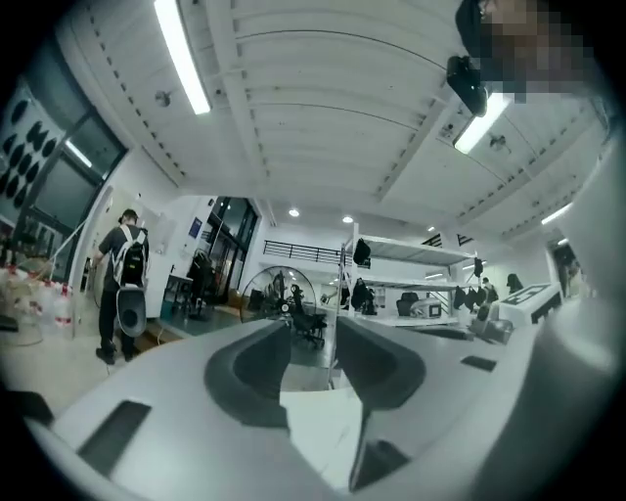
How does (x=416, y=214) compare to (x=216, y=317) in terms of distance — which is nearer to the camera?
(x=416, y=214)

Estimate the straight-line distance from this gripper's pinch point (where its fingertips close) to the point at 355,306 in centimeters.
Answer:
130.7

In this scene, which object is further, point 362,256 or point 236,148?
point 236,148

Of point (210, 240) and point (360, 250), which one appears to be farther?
point (210, 240)

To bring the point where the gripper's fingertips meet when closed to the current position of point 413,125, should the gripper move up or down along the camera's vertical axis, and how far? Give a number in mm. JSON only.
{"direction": "up", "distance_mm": 1345}

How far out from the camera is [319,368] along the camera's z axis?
5.100ft

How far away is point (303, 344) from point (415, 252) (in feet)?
7.899

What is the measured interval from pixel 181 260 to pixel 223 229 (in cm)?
219.7

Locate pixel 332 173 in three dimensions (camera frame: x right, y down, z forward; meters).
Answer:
(0.291, -1.087, 2.062)

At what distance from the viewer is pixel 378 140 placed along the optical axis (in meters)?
1.425

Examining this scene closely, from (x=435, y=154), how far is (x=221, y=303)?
6.580 m

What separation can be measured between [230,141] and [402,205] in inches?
114.45

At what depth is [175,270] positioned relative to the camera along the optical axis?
2.420 meters

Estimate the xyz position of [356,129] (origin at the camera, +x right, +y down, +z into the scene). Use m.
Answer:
(0.488, -1.300, 1.355)

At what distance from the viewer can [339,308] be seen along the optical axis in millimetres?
1799

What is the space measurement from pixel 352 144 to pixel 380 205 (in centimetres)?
116.6

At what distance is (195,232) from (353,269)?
3.646 metres

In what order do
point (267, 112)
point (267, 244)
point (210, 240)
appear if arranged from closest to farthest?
point (267, 112), point (210, 240), point (267, 244)

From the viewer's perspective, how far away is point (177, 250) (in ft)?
8.106

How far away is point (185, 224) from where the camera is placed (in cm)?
263.4

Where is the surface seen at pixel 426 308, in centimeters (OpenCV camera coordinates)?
(136.6, 74.5, 143.1)

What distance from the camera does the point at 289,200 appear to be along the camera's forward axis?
7.772 feet

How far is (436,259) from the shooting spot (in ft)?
6.032

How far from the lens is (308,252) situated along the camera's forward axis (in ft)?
25.201

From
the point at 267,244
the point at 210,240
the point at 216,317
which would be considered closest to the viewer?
the point at 216,317

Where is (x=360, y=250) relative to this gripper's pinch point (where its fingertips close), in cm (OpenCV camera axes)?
(46.2, -1.9, 130.0)

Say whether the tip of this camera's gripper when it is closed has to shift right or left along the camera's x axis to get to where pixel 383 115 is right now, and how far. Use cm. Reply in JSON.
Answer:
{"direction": "right", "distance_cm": 72.2}
